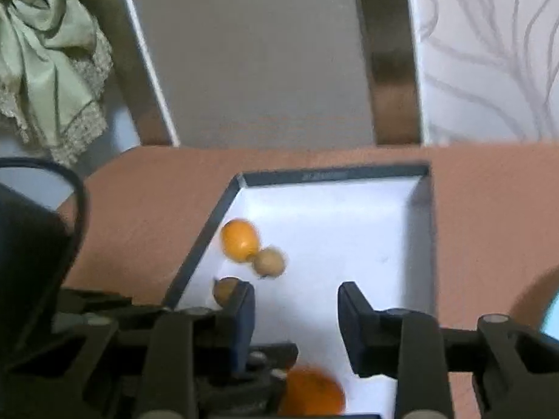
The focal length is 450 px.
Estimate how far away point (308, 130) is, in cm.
55.3
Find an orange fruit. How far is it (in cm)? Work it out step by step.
Position in the image: (238, 237)
Edges: (224, 225), (254, 255)
Span in the image = sqrt((254 - 224)^2 + (255 - 225)^2) = 42 px
True span ≈ 3.4 cm
Distance from the camera = focal length * true span / span in the image = 450 * 3.4 / 42 = 36.4 cm
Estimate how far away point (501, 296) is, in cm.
27.8
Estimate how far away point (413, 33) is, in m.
0.441
